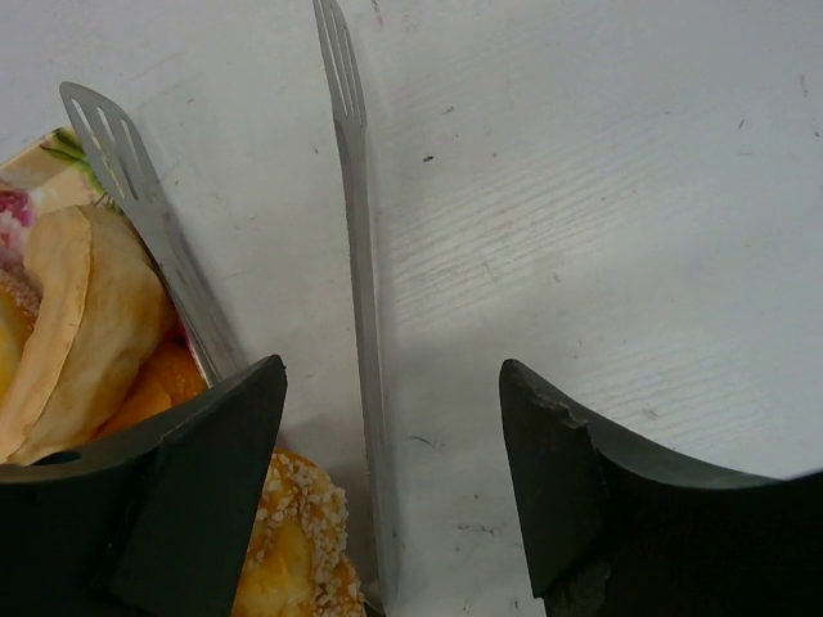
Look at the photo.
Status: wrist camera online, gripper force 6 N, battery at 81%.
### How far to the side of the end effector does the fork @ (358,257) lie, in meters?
Left 0.018 meters

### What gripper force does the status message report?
6 N

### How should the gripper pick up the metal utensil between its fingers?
By the handle, away from the tines

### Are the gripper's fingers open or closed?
Open

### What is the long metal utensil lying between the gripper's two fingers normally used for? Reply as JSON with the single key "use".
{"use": "picking up and eating food"}

